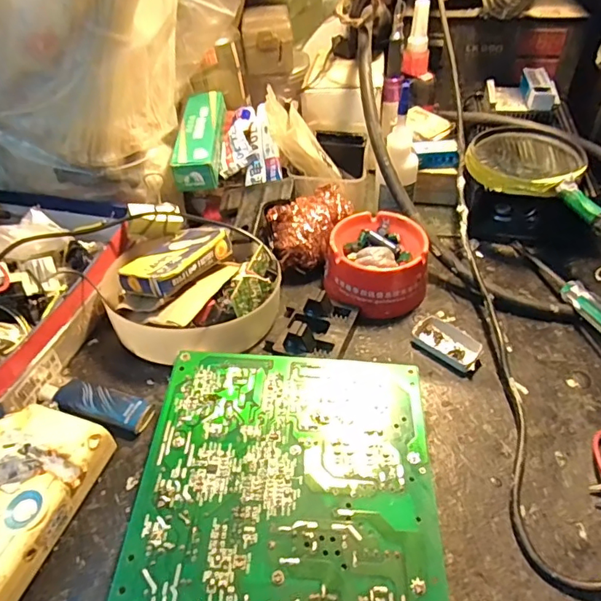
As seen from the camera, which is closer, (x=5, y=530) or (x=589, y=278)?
(x=5, y=530)

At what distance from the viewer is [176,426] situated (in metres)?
0.28

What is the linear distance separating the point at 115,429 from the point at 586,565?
28.6 centimetres

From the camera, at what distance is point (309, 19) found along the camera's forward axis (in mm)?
599

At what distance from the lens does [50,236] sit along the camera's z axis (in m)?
0.38

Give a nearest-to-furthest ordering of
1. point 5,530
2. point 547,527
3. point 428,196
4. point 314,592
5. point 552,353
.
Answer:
point 314,592
point 5,530
point 547,527
point 552,353
point 428,196

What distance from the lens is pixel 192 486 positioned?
0.26 meters

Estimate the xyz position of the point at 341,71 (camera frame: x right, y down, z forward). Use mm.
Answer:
(45, -247, 529)

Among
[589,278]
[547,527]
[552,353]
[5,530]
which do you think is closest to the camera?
[5,530]

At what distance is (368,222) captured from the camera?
42.6 cm

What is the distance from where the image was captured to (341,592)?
0.23 meters

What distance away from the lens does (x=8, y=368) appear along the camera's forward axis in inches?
12.32

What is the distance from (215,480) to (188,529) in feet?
0.09

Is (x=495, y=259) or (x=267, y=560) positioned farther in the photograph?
(x=495, y=259)

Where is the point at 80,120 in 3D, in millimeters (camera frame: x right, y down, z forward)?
(-173, -141, 384)

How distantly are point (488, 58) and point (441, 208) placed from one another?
0.620ft

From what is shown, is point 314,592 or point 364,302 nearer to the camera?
point 314,592

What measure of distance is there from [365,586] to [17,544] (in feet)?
0.58

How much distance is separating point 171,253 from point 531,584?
1.042 ft

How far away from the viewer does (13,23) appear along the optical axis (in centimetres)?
34.6

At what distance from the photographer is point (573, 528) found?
0.28m

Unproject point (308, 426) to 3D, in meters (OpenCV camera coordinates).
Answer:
(0.005, 0.074, 0.287)

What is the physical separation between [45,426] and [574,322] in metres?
0.38
